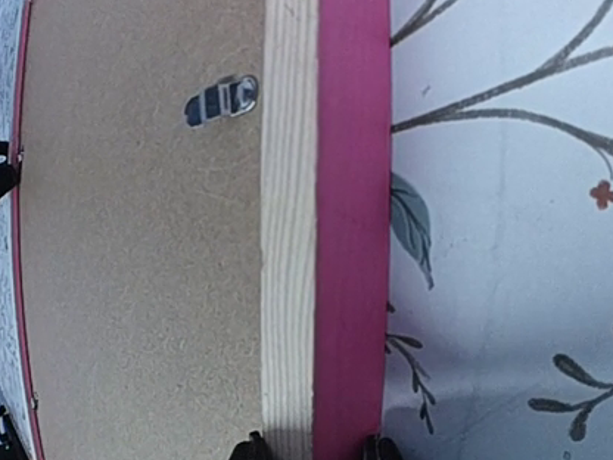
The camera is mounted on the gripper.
- point (301,186) depth (from camera) (cm): 8.1
- point (205,342) distance to camera (cm): 13.2
- point (64,357) range from camera (cm): 24.9
- real distance point (489,359) to point (571,102) (cm): 4.3
- point (149,210) depth (cm): 15.5
- point (205,291) camera depth (cm): 13.1
- point (571,102) camera range (cm): 6.6
- point (489,359) z distance from camera (cm): 7.9
